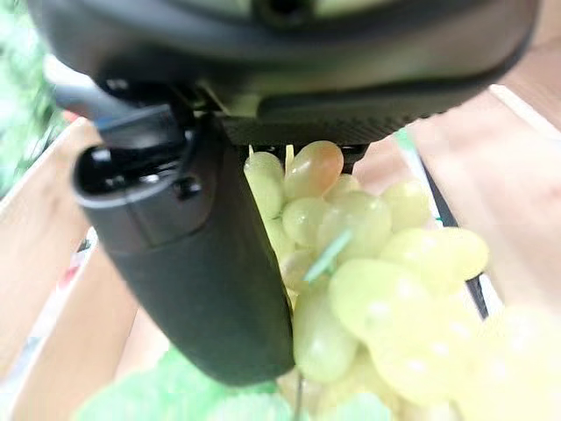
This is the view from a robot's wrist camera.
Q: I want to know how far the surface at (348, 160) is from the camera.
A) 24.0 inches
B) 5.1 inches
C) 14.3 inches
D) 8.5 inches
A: B
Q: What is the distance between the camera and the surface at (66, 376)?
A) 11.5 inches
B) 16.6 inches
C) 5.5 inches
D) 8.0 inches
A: D
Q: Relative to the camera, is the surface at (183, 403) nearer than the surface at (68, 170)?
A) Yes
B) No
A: A
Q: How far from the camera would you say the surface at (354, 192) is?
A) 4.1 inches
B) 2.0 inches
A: A
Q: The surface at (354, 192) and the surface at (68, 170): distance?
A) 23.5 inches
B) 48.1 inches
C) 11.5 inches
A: C
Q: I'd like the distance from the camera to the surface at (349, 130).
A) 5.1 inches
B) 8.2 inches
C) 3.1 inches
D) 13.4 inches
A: C
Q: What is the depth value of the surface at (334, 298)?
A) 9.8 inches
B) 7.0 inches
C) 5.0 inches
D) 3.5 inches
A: D
